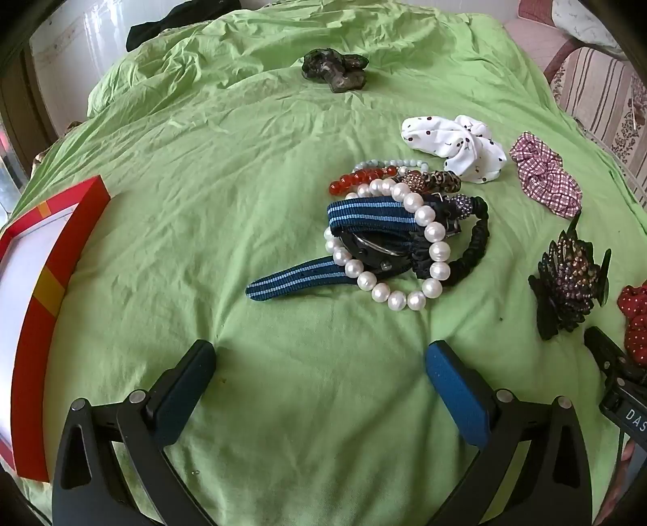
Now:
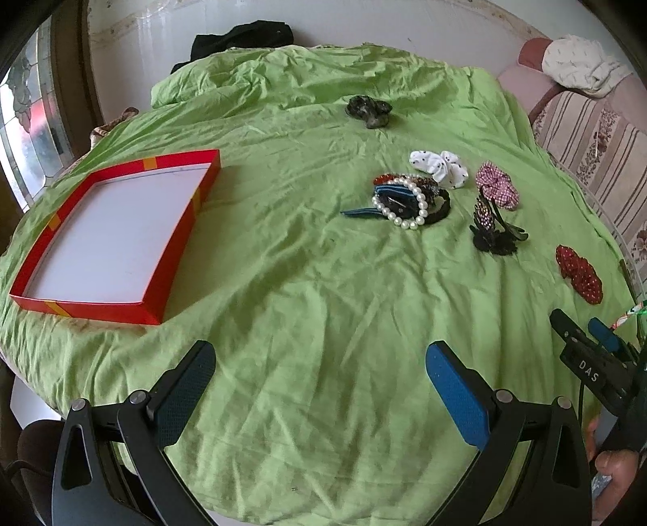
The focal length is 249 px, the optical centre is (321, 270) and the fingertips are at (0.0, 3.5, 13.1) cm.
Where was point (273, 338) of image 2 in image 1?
out of view
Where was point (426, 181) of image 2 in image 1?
[439, 182]
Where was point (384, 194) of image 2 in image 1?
[349, 229]
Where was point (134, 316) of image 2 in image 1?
out of view
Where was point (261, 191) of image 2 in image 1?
[128, 246]
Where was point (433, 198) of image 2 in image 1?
[458, 224]
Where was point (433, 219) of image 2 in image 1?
[456, 274]
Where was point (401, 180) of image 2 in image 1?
[387, 185]
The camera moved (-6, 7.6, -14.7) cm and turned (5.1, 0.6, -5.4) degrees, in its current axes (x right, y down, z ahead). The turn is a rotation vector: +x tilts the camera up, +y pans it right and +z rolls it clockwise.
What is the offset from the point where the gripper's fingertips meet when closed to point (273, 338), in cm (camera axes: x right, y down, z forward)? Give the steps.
Match in image 1: out of view, so can't triangulate
Estimated depth ≈ 16.1 cm
Right of the camera ≈ -3.3 cm
Down from the camera ≈ 4.6 cm
From the fingertips = (right, down, depth) − fingertips = (-3.3, 4.6, 16.1) − (0.0, 3.5, 13.1) = (-3.3, 1.1, 3.0) cm
Is that point where the fingertips would close? no
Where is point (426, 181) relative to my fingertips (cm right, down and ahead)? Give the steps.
Match in image 1: (439, 182)
Lens distortion: too large to triangulate
Estimated depth ≈ 27.5 cm
Right of the camera ≈ 12.9 cm
Down from the camera ≈ -10.9 cm
From the fingertips = (right, down, depth) − fingertips = (12.9, -10.9, 27.5) − (0.0, 3.5, 13.1) = (12.9, -14.4, 14.4) cm
Is that point where the fingertips would close? no
